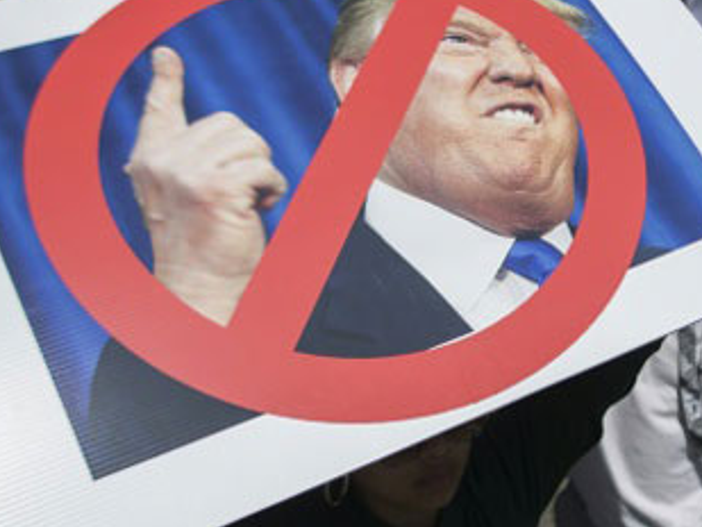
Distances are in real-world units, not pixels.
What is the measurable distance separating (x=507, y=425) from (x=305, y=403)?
0.66 meters

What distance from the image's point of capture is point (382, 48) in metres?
1.36

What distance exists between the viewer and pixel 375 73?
1337mm

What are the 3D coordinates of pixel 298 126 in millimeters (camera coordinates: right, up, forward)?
(-63, 167, 1282)

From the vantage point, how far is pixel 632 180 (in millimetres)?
1352

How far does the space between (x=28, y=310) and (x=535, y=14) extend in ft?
2.57

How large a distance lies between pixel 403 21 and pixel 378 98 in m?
0.14

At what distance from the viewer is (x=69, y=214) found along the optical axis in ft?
3.88

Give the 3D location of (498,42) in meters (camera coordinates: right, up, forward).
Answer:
(0.20, 0.30, 1.41)

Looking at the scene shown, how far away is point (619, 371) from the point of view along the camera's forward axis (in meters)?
1.64

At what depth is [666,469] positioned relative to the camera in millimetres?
2098

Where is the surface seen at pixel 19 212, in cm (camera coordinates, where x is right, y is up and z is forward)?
(-36, 6, 117)

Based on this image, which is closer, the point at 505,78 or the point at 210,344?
the point at 210,344

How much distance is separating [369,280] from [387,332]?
7 centimetres

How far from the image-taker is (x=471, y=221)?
1278 mm

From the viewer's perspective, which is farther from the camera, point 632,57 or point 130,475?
point 632,57

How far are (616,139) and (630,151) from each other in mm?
24

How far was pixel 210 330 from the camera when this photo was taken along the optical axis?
117 centimetres

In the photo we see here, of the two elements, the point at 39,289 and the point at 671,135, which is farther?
the point at 671,135

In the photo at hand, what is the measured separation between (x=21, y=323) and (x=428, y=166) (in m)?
0.50

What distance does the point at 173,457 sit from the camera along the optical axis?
109 cm
